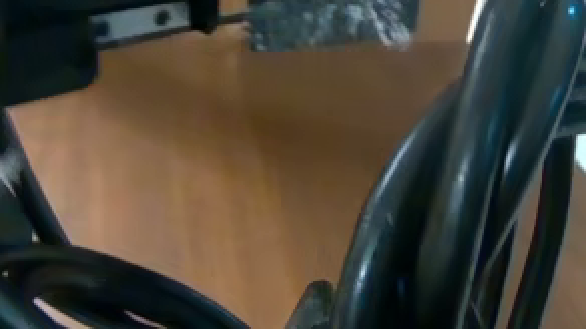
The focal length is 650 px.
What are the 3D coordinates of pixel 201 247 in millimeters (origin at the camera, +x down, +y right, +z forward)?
(79, -85, 671)

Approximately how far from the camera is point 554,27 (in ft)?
0.254

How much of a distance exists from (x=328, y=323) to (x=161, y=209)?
0.650 metres

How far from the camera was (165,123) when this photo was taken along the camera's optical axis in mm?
837

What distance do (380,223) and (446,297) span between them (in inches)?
0.44

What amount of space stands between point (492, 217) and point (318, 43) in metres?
0.125

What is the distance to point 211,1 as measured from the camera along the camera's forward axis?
22.6 centimetres

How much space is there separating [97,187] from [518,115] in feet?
2.272

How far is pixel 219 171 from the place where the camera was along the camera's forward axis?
77.0cm

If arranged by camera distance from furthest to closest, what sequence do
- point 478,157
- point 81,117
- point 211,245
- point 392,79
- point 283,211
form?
point 392,79 > point 81,117 > point 283,211 > point 211,245 > point 478,157

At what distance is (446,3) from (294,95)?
35.1 centimetres

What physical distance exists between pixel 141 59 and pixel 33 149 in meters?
0.239

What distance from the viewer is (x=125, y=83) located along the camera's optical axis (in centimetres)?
90.1

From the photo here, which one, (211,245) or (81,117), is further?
(81,117)

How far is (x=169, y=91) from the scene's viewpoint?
89.9 cm

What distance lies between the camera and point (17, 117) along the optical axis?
2.675 ft

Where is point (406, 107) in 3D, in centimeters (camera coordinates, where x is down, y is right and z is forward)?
(-8.2, 16.5, 93.3)

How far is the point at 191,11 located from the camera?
22.1 centimetres

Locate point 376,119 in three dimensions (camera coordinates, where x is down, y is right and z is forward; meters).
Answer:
(-0.062, 0.116, 0.898)

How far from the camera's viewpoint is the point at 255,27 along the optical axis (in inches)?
8.42

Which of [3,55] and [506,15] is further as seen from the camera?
[3,55]

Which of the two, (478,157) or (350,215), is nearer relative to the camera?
(478,157)

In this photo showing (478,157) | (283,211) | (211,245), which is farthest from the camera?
(283,211)
